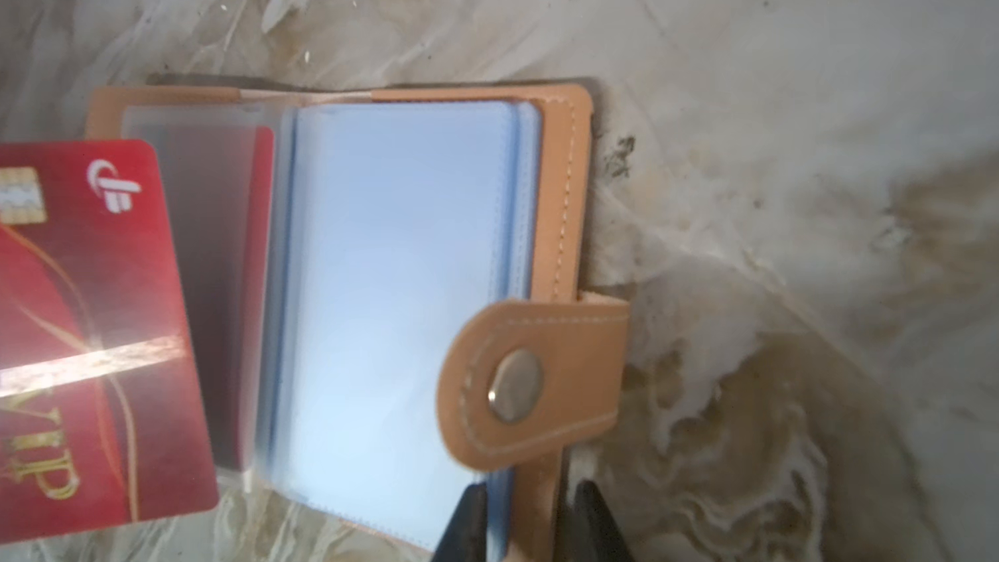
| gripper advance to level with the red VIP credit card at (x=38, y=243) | 22 millimeters |
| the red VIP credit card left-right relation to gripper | left |
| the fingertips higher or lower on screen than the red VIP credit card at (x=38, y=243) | lower |
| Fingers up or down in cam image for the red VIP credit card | up |
